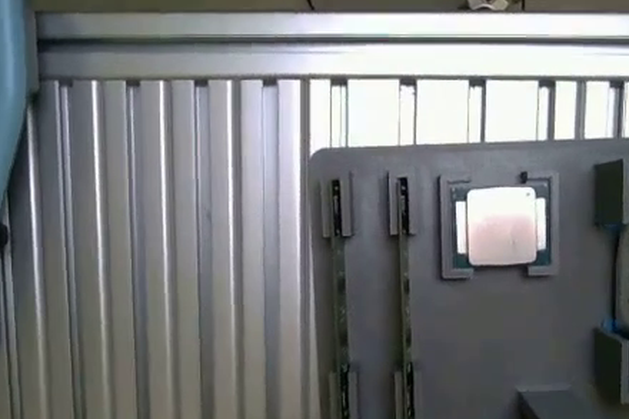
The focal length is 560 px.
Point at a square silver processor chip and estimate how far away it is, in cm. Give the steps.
Pixel: (501, 213)
Opposite edges: (499, 187), (503, 264)
Size in the image = sqrt((503 - 499)^2 + (264 - 187)^2) = 77 px
Actual size: about 4.2 cm
Distance = focal length * actual size / size in the image = 560 * 4.2 / 77 = 30.5 cm
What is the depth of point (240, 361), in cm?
34.0
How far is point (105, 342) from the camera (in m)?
0.341
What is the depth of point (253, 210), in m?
0.332
